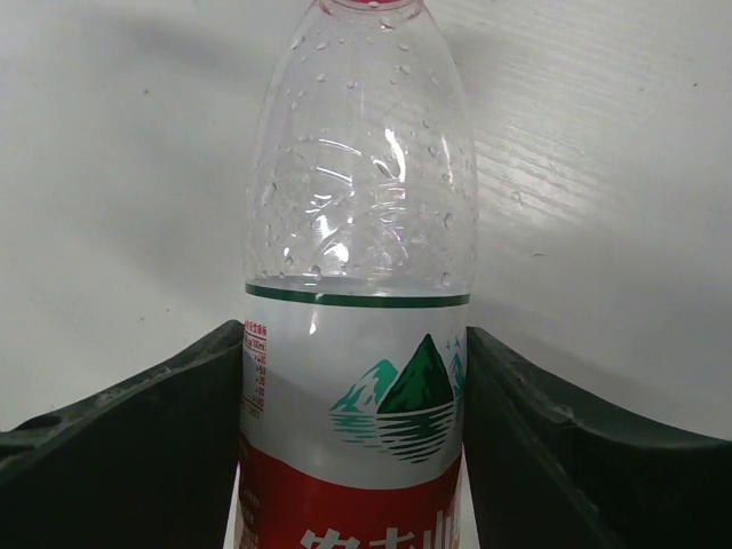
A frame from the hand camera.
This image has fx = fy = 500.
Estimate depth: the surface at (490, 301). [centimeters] about 19.3 cm
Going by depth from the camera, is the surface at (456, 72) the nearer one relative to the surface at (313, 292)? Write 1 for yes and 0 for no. 0
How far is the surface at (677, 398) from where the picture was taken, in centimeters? about 17.4 cm
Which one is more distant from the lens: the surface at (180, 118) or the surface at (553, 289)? the surface at (180, 118)
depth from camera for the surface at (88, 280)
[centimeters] about 26.3 cm
